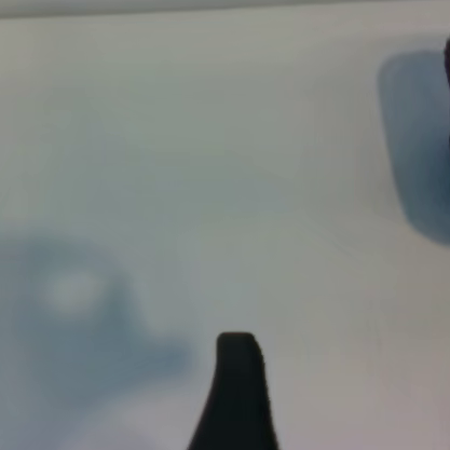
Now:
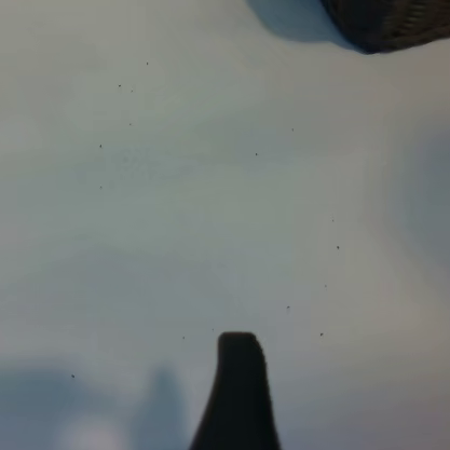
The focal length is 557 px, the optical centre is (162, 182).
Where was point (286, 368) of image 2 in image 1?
out of view
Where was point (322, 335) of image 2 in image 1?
out of view
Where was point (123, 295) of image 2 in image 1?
out of view
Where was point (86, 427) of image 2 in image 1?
out of view
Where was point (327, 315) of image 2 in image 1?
out of view
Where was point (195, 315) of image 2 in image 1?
out of view
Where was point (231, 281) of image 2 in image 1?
out of view
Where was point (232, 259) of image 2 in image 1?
out of view
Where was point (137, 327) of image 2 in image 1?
out of view
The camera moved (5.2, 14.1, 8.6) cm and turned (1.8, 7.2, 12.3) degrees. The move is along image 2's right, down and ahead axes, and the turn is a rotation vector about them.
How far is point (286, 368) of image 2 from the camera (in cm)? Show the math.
In image 1: out of view, so can't triangulate
Depth by eye ≈ 23.8 cm
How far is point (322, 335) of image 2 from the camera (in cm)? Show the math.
In image 1: out of view, so can't triangulate
Depth by eye ≈ 24.5 cm
